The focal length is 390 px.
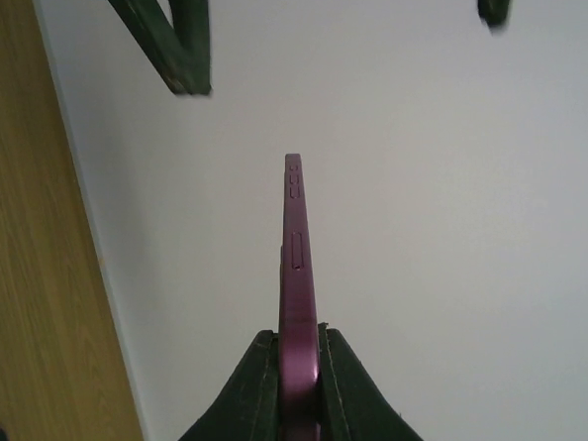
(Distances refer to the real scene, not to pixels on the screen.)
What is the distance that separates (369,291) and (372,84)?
0.27 meters

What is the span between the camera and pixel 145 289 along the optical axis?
1.833 ft

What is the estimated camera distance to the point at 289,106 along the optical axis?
0.51 meters

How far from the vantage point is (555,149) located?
47.1 centimetres

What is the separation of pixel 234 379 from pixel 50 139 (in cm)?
53.4

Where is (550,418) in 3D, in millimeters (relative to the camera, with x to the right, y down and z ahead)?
(341, 263, 509)

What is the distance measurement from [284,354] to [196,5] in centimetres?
12.4

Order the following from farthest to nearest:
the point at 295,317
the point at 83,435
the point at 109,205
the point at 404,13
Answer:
1. the point at 109,205
2. the point at 404,13
3. the point at 83,435
4. the point at 295,317

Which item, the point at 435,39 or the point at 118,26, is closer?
the point at 435,39

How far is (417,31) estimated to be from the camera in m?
0.48

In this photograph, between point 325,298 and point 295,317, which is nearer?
point 295,317

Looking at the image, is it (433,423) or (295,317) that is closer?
(295,317)

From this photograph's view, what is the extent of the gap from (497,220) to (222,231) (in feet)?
1.19

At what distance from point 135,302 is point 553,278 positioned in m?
0.57

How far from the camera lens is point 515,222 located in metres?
0.49

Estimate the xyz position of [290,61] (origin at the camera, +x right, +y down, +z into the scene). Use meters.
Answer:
(-0.004, -0.208, 0.504)

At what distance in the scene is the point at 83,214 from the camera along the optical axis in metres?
0.52

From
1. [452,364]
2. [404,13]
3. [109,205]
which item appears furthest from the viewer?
[109,205]

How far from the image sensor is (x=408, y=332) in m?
0.52

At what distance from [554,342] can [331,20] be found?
19.99 inches

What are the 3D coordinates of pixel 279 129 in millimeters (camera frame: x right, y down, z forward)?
(-19, -121, 514)

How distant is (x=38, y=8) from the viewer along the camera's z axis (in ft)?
1.71

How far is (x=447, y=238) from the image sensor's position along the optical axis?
0.50 m
